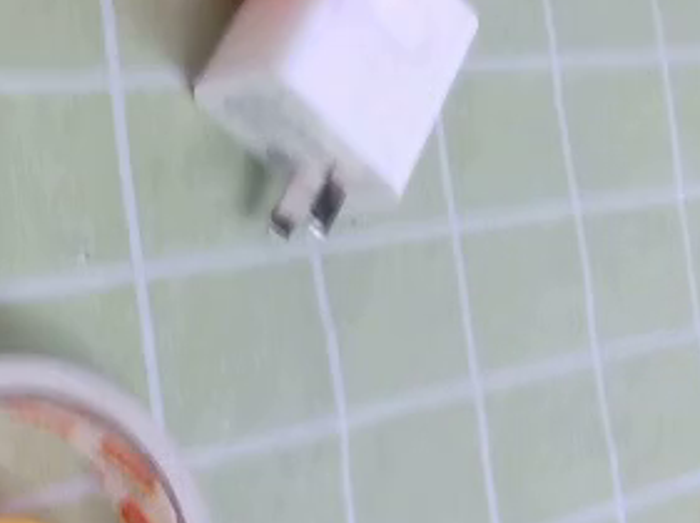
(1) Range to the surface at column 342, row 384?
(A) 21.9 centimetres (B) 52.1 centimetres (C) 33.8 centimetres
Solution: (C)
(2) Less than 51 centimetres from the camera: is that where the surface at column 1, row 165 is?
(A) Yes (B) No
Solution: (A)
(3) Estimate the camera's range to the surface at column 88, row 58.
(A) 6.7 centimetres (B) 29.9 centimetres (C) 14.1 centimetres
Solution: (B)
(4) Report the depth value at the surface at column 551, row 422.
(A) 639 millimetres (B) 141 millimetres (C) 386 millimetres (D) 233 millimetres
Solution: (C)
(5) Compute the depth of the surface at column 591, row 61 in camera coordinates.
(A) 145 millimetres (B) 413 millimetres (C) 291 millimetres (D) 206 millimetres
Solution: (B)
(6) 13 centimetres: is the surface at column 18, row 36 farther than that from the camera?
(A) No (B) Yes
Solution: (B)
